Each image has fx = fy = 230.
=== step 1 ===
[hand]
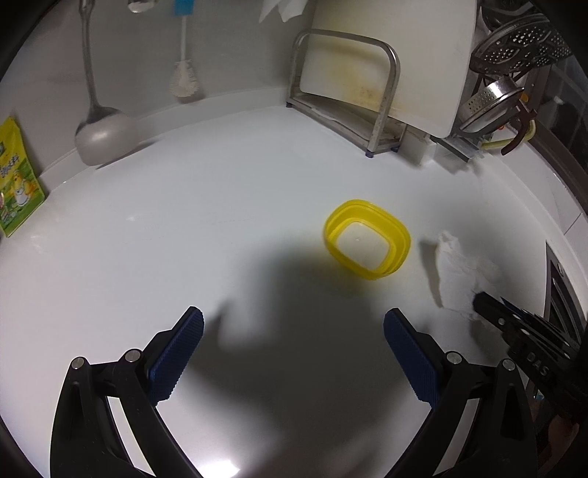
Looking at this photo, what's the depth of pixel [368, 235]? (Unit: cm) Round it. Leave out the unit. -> 20
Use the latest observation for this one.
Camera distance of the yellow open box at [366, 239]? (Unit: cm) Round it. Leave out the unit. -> 20
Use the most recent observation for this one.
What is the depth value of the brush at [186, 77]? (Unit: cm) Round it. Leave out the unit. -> 24
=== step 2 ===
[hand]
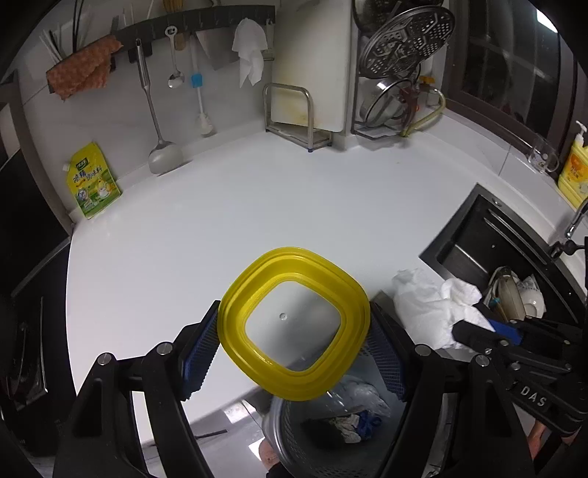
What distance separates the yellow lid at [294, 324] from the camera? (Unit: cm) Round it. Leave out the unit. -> 26
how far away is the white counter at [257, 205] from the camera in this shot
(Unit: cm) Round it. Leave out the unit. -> 41
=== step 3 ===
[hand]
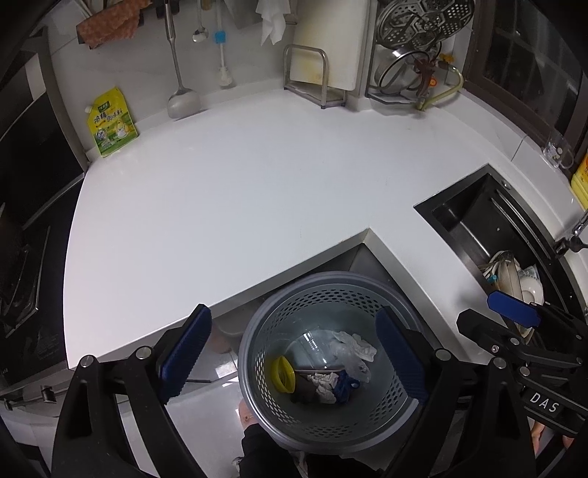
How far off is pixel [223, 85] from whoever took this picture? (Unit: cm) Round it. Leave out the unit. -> 52
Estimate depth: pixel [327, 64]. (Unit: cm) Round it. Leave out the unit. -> 41
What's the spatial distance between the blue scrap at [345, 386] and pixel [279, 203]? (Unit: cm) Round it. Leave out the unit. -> 39
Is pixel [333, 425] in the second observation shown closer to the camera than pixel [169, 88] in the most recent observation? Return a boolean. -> true
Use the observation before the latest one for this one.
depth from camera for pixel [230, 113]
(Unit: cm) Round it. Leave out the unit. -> 56
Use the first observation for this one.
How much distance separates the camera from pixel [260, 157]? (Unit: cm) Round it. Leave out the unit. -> 26
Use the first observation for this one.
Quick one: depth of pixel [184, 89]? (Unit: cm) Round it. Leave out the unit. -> 26
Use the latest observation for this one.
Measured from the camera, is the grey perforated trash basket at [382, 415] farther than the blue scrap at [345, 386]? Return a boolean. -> false
